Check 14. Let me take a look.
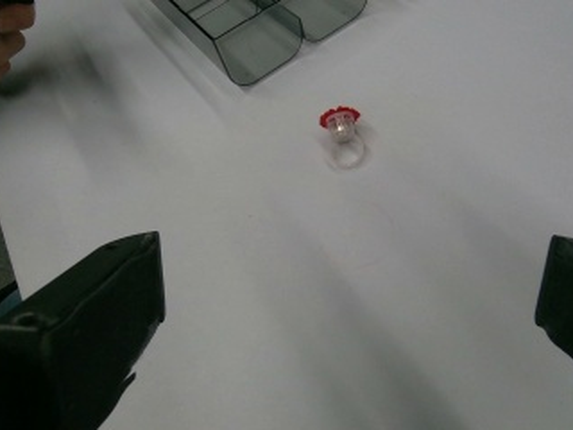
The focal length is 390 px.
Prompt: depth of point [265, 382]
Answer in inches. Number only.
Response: 7

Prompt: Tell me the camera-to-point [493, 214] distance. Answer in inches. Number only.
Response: 7

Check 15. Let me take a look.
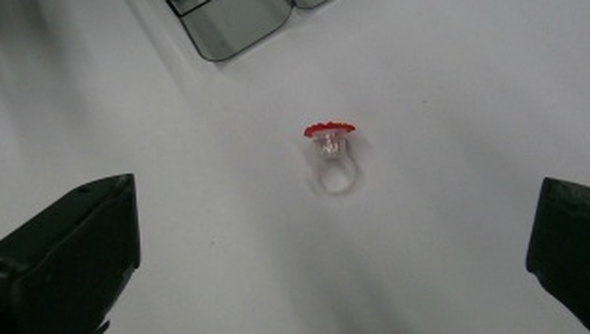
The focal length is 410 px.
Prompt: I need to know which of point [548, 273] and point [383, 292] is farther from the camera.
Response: point [383, 292]

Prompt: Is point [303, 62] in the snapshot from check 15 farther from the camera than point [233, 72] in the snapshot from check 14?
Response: No.

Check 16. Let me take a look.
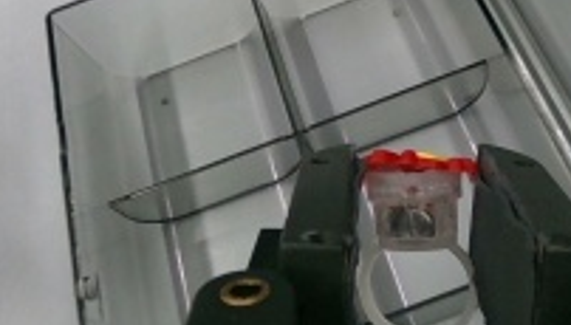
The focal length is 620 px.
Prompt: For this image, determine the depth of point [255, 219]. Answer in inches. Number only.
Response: 8

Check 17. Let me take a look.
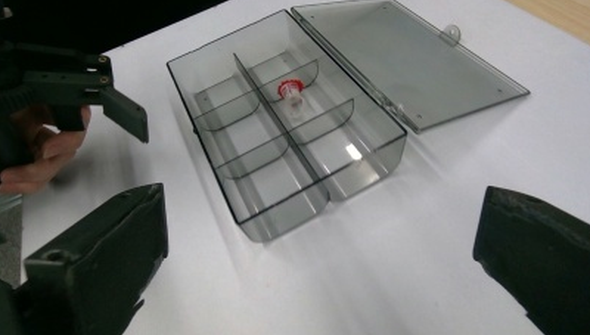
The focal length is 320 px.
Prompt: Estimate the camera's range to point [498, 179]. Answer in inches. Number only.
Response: 9

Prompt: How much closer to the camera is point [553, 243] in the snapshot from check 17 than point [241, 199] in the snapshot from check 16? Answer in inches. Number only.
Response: 5

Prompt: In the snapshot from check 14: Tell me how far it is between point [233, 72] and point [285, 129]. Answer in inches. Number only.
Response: 2

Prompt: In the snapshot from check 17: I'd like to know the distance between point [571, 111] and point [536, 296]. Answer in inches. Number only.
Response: 9

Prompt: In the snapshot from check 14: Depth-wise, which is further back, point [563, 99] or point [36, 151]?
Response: point [36, 151]

